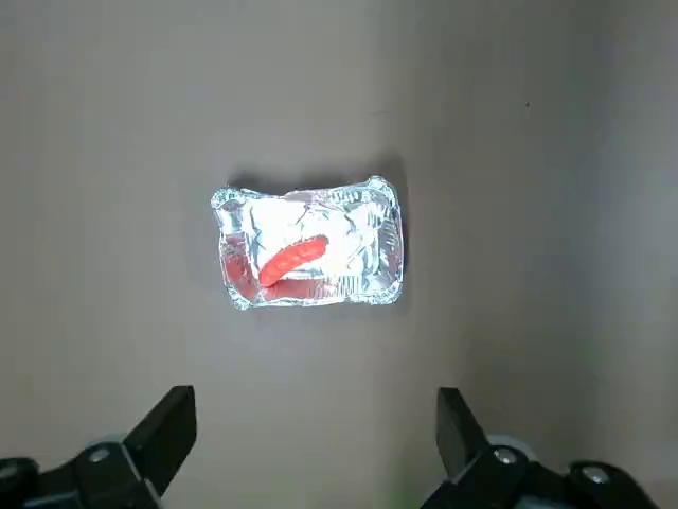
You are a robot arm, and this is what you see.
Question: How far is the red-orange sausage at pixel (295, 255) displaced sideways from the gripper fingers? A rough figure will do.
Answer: left: 6 cm

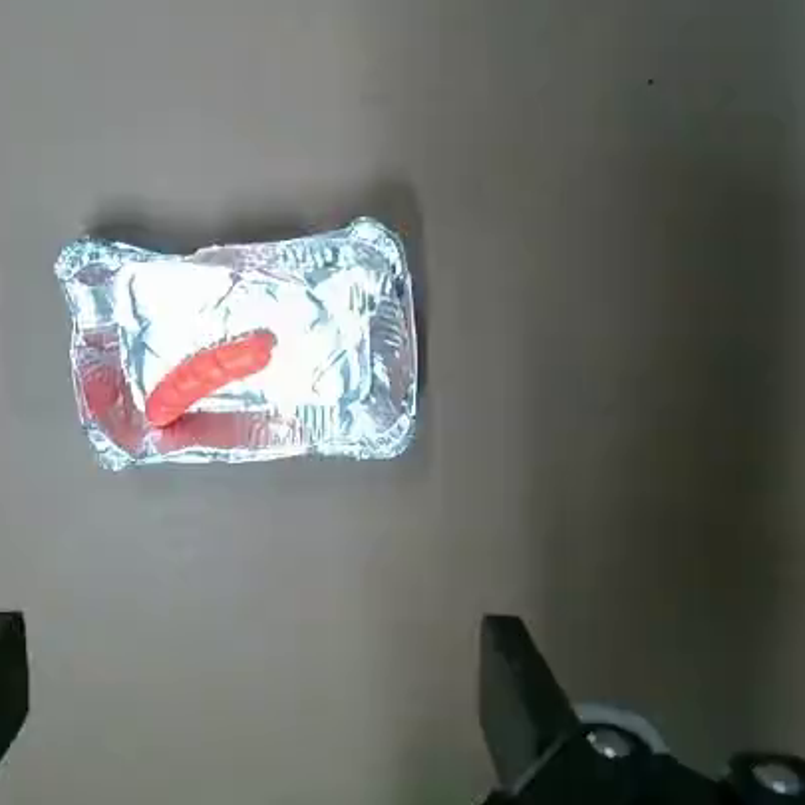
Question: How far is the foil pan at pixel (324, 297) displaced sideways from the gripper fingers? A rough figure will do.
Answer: right: 2 cm

